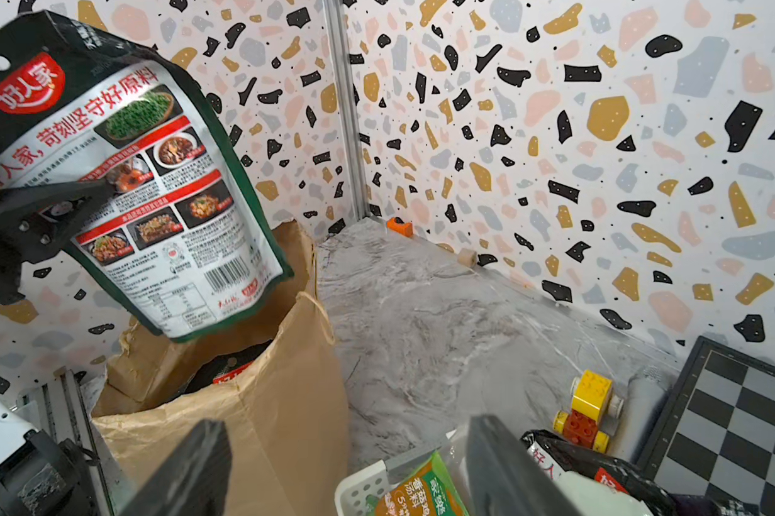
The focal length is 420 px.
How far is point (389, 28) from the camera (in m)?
0.86
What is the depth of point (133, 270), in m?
0.35
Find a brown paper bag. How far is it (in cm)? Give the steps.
Position in the image: (284, 410)
Edge pixels: (104, 439), (343, 391)
Size in pixels = sqrt((343 - 104)**2 + (439 - 391)**2) = 244 px
Physical size ~ 23.3 cm
Depth = focal length * physical size / size in pixels = 420 * 23.3 / 244 = 40.1 cm
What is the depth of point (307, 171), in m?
1.02
